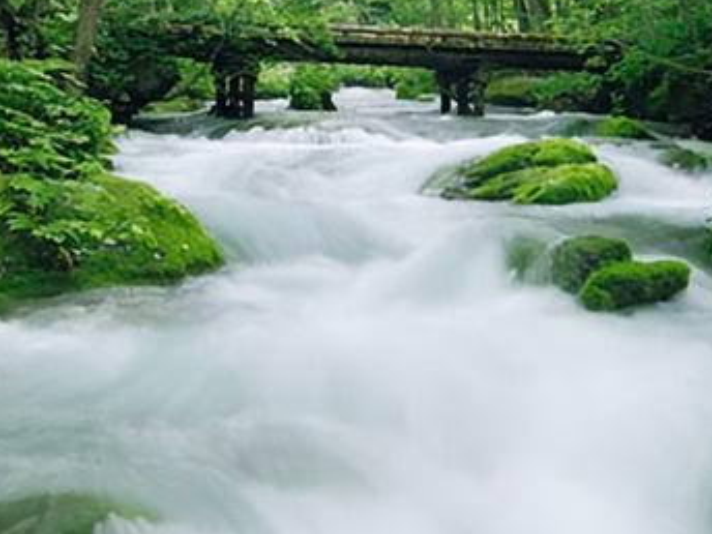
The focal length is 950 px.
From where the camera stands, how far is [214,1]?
49.2 feet

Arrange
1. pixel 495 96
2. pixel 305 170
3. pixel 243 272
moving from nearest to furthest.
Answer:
1. pixel 243 272
2. pixel 305 170
3. pixel 495 96

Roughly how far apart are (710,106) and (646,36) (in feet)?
7.17

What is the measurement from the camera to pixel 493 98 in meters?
22.7

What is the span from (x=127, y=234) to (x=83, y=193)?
42 cm

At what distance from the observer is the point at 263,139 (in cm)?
1510

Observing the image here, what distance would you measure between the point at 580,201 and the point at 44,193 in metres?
5.45

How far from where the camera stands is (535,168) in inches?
413

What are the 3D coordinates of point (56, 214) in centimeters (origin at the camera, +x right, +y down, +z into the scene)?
(-215, -38, 708)

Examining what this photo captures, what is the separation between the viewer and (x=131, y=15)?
1441 centimetres

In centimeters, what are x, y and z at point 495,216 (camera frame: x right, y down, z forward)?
(136, -49, 918)

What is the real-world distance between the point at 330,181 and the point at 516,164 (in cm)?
223

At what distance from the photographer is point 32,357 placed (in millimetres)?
5602

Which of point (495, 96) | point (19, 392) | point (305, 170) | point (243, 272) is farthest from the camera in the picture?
point (495, 96)

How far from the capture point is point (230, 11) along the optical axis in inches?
597

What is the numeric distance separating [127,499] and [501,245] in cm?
461

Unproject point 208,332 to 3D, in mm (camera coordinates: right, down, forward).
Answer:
(-945, 419, 6220)

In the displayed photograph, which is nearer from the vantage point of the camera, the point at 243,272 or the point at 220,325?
the point at 220,325

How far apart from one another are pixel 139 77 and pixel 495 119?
278 inches

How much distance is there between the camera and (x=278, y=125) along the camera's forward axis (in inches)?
657

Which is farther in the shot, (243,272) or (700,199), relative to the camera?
(700,199)

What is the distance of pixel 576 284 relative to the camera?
6.81 metres

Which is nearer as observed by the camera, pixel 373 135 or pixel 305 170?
pixel 305 170
